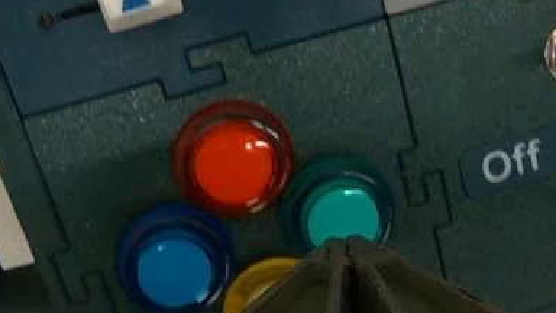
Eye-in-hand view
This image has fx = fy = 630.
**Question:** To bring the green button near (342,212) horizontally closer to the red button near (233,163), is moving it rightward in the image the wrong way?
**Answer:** yes

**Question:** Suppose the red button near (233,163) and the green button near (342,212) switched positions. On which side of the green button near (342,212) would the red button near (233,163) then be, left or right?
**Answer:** right

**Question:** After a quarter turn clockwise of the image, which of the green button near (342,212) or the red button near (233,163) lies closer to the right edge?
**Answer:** the red button

